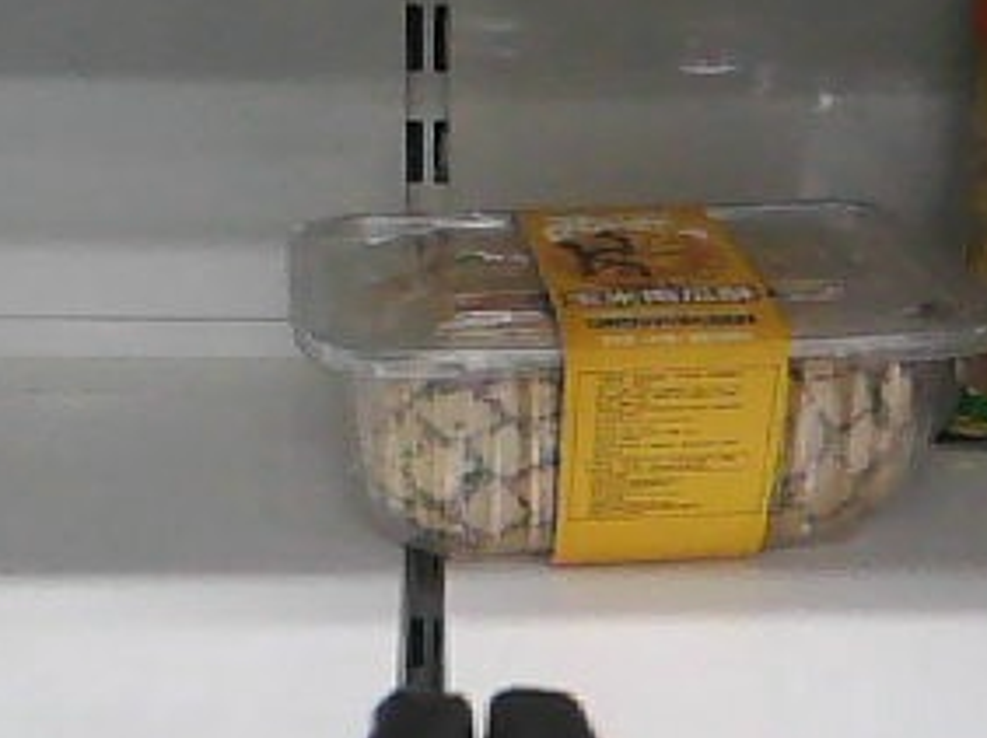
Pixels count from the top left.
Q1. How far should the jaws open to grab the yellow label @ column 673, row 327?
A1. 7.1cm or so.

